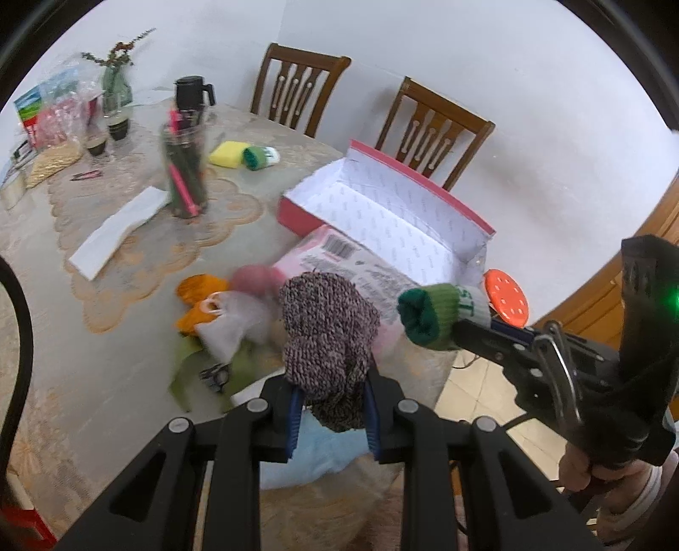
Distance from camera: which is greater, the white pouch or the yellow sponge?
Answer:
yellow sponge
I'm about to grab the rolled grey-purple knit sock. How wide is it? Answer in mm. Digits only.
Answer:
37
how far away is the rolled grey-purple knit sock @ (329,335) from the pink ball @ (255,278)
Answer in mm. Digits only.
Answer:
174
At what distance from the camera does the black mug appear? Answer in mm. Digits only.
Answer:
488
